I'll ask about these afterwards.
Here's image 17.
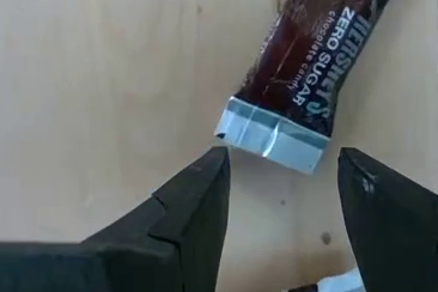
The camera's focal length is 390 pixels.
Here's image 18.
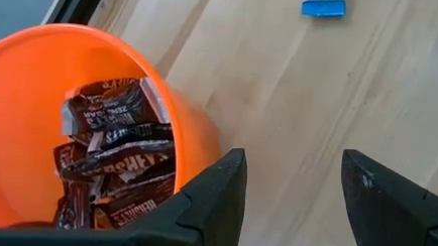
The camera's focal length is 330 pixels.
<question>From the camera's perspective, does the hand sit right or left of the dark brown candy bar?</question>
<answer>Right.</answer>
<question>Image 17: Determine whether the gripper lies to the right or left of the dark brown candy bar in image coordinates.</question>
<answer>Left.</answer>
